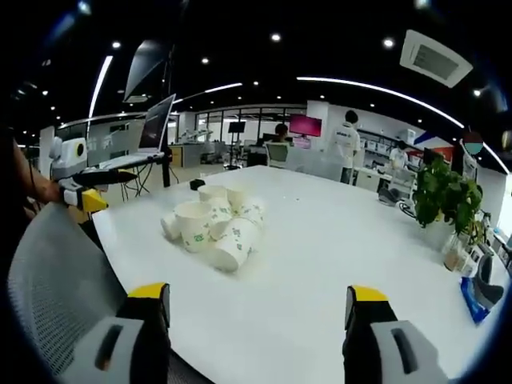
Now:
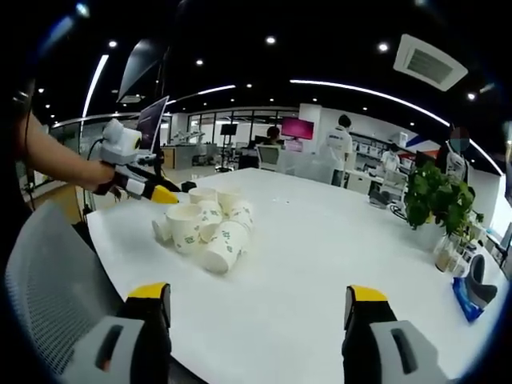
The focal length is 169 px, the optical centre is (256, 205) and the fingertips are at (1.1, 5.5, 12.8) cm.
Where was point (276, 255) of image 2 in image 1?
[286, 253]
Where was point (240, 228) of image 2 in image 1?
[250, 225]
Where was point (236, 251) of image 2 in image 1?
[246, 249]
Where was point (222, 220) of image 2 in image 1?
[232, 217]
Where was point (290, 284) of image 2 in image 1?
[300, 282]
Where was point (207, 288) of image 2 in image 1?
[215, 286]
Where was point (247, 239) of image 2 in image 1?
[257, 237]
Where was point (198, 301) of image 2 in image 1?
[206, 299]
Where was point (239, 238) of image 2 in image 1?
[249, 235]
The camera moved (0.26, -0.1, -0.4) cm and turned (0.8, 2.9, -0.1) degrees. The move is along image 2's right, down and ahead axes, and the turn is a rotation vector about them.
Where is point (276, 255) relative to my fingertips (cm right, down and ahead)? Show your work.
Same point in image 1: (286, 253)
Lens distortion: small
Without the rotation = (286, 253) rotated by (-0.8, -2.9, 0.1) degrees = (277, 255)
Parallax in x = 277 - 276 = 1 px, too small to triangulate
Estimated depth ~ 33.9 cm
Right of the camera ~ 4.2 cm
Down from the camera ~ 10.4 cm
From the fingertips = (right, down, depth) - fingertips = (4.2, 10.4, 33.9) - (1.1, 5.5, 12.8) = (3.1, 4.9, 21.1) cm
Between the fingers? no
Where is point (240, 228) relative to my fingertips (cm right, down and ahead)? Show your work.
Same point in image 1: (250, 225)
Lens distortion: small
Without the rotation = (250, 225) rotated by (-0.8, -2.9, 0.1) degrees = (241, 227)
Parallax in x = 241 - 240 = 1 px, too small to triangulate
Estimated depth ~ 30.7 cm
Right of the camera = (x - centre x) * depth / focal length = (240 - 256) * 30.7 / 169 = -2.9 cm
Down from the camera = (y - centre y) * depth / focal length = (228 - 205) * 30.7 / 169 = 4.2 cm
From the fingertips = (right, down, depth) - fingertips = (-2.9, 4.2, 30.7) - (1.1, 5.5, 12.8) = (-4.0, -1.3, 17.9) cm
Between the fingers? no
